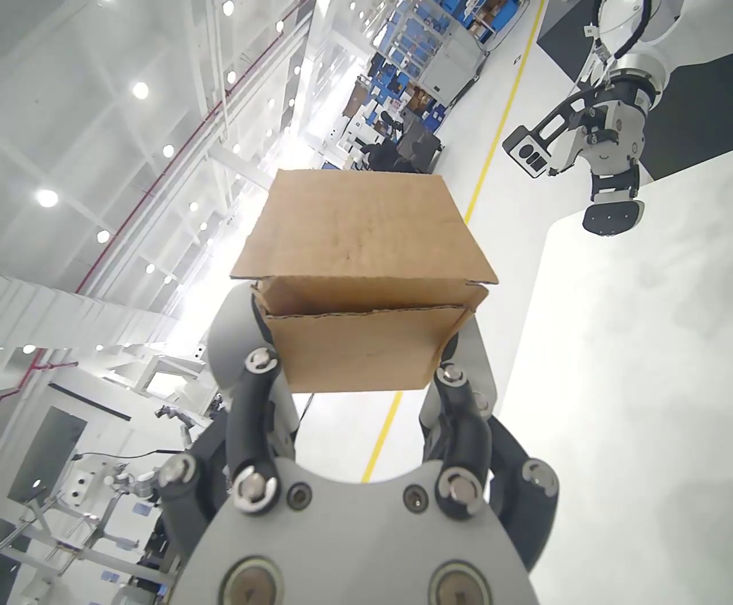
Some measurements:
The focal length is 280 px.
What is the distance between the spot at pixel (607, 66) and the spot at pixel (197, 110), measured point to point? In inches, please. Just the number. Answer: 297.4
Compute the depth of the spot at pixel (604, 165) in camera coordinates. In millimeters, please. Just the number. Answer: 288
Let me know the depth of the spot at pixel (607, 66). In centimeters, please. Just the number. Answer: 25.9
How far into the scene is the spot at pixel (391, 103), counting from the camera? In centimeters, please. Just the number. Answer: 690.0
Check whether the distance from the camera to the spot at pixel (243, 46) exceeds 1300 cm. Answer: No
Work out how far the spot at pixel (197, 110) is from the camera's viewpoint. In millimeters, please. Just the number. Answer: 5565
